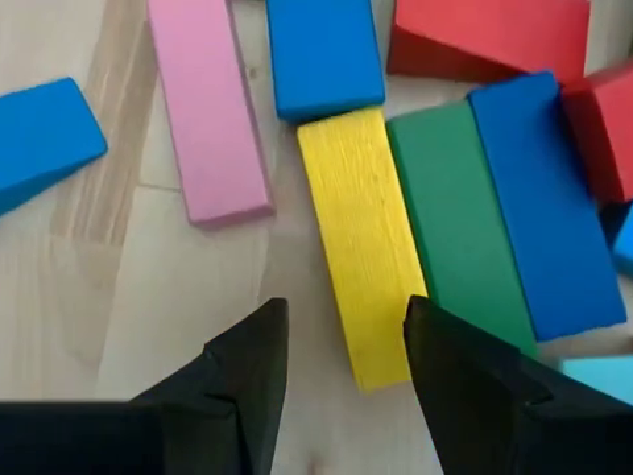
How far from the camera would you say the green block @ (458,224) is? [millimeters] 118 mm
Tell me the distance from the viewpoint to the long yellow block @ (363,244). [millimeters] 120 mm
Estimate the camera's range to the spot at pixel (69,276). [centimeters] 14.1 cm
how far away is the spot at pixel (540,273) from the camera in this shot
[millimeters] 115 mm
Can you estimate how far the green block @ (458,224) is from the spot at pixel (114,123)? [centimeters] 11.7 cm
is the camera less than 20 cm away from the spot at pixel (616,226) yes
